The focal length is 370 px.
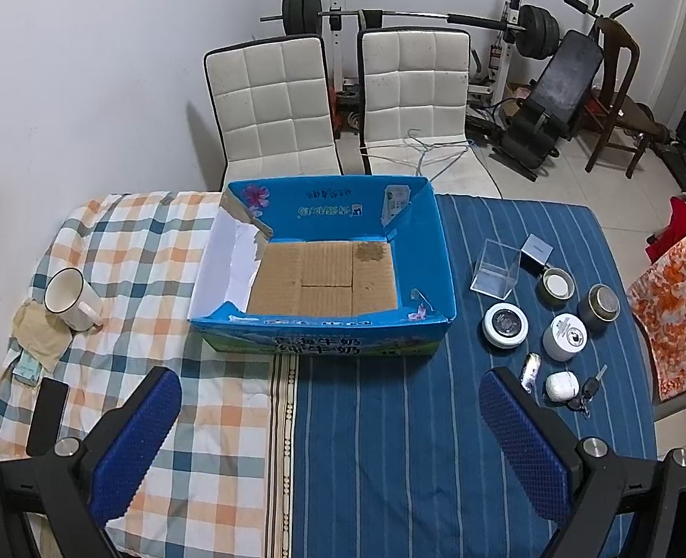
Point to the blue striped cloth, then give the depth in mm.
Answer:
(385,422), 452 mm

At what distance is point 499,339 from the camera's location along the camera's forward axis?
1.584 feet

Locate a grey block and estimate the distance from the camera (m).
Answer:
(534, 254), 0.556 m

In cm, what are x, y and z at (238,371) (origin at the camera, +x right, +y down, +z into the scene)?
(-14.8, 13.3, 49.4)

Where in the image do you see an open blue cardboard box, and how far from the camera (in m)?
[436,256], 0.479 m

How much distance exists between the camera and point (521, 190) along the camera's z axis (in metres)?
1.643

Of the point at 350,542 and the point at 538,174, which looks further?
the point at 538,174

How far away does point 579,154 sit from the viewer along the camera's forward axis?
1814 mm

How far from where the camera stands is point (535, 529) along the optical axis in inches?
13.86

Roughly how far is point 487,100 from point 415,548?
7.479 feet

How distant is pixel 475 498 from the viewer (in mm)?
388

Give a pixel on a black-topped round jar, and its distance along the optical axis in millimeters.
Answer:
[506, 325], 496 millimeters

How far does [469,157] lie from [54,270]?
1245 millimetres

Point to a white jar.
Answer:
(565, 335)

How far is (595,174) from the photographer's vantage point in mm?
1722

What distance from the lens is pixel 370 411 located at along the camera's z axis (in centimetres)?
46.1

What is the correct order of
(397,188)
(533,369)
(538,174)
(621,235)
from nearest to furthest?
(533,369), (397,188), (621,235), (538,174)

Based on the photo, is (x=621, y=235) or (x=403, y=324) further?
(x=621, y=235)

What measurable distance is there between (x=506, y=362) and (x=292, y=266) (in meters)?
0.366

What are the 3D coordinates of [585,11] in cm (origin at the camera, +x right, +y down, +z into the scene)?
(137.7, -144.3, 126.2)

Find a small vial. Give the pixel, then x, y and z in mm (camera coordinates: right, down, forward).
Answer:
(529, 370), at (272, 135, 470)

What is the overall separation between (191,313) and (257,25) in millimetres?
1952

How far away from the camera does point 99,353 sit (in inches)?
19.74
